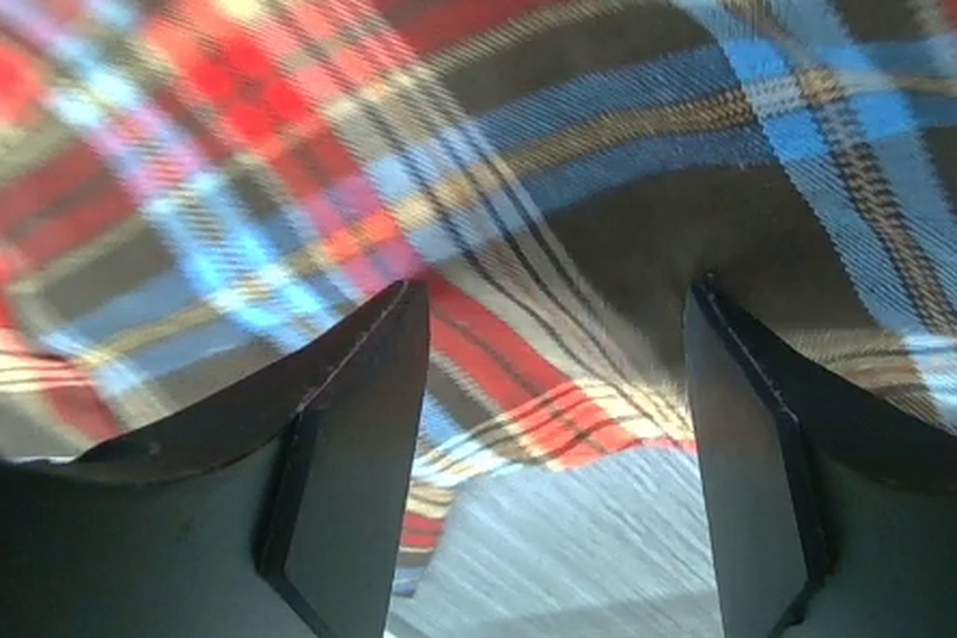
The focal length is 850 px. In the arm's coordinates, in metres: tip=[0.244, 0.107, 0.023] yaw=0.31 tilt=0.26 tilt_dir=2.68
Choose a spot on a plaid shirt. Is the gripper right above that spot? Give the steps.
Plaid shirt: at (552, 3)
Where the gripper would land: (562, 264)
Error right in the picture ~ -0.002 m
Error up in the picture ~ 0.053 m
Picture right, in the arm's axes = (cos(yaw), sin(yaw)) = (cos(0.31), sin(0.31)) = (0.952, 0.305)
Picture up, in the arm's axes = (-sin(yaw), cos(yaw)) = (-0.305, 0.952)
Move = error right * picture right + error up * picture up = -0.002 * (0.952, 0.305) + 0.053 * (-0.305, 0.952) = (-0.018, 0.050) m
Target = tip + move = (0.244, 0.107) + (-0.018, 0.050) = (0.226, 0.157) m
Distance to move = sqrt((-0.018)**2 + 0.050**2) = 0.053 m
Lined up (within 0.02 m)? 0.053 >= 0.02, so no
